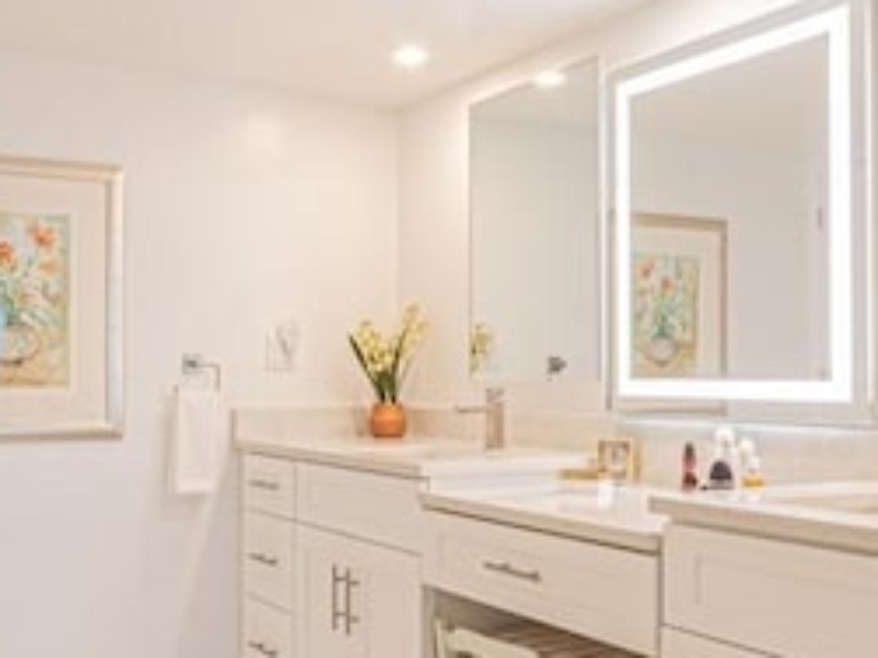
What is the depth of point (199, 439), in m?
3.57
